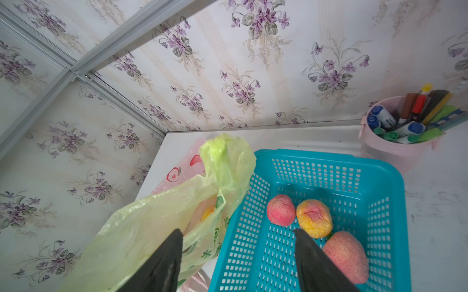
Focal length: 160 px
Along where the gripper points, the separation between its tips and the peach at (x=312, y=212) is 7in.
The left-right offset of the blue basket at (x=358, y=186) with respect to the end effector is 9in right.
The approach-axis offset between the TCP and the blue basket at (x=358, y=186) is 8in.
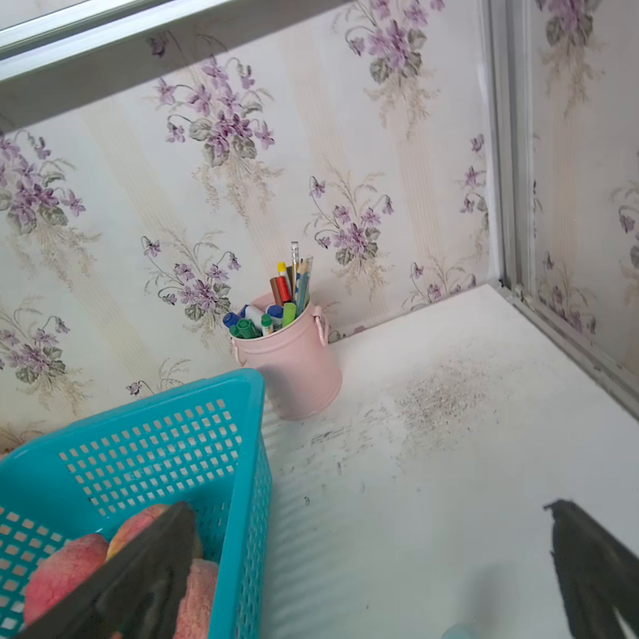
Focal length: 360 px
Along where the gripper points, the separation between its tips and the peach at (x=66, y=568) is 4in.
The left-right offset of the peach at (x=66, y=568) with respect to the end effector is 9in left.
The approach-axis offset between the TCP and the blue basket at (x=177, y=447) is 8in.
